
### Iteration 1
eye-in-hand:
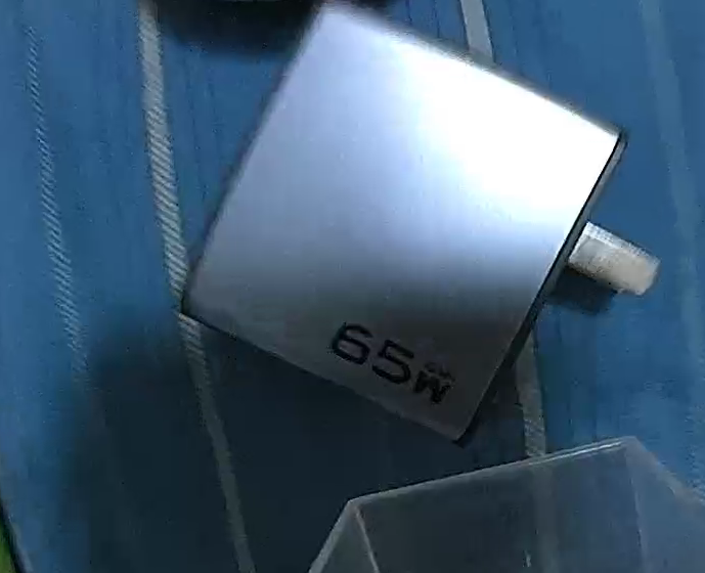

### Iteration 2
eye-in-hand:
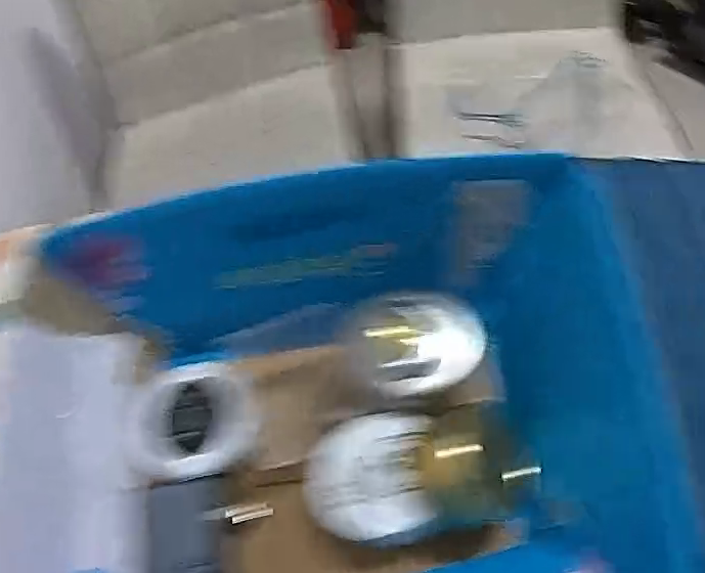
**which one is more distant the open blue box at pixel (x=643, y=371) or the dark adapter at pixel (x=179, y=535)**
The dark adapter is more distant.

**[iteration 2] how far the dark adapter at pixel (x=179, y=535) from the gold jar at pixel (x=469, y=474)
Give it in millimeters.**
It comes to 166mm.

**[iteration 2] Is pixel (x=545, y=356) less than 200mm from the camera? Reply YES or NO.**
NO.

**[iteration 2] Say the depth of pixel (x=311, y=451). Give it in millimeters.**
It's 370mm away.

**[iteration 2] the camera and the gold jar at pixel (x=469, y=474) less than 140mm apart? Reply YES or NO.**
NO.

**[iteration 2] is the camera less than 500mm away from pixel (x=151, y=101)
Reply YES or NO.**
NO.

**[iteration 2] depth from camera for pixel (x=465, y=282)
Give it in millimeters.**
About 375mm.

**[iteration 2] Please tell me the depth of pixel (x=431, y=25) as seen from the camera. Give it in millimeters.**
1016mm, roughly.

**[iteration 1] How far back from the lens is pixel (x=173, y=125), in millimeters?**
I'd estimate 142mm.

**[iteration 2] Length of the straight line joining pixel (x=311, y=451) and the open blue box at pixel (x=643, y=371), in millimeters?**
Around 203mm, point to point.

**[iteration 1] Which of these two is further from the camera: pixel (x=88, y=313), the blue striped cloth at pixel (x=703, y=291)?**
Farther: pixel (x=88, y=313)

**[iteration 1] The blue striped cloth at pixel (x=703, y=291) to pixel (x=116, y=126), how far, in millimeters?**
Around 143mm, point to point.

